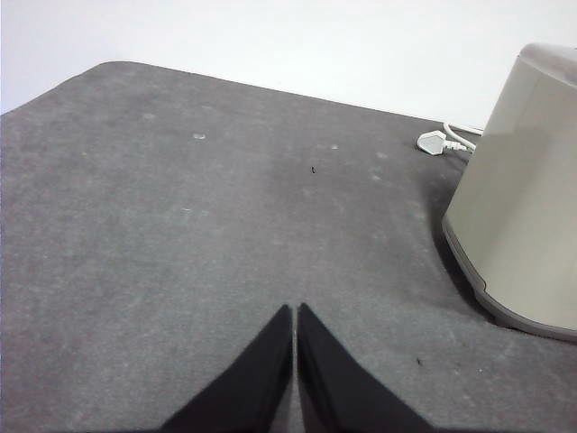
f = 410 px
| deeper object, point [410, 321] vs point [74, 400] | Point [410, 321] |
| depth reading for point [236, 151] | 0.49 metres |
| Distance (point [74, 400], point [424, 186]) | 0.42 metres |
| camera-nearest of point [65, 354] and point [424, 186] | Point [65, 354] |
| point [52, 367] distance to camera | 0.22 metres |
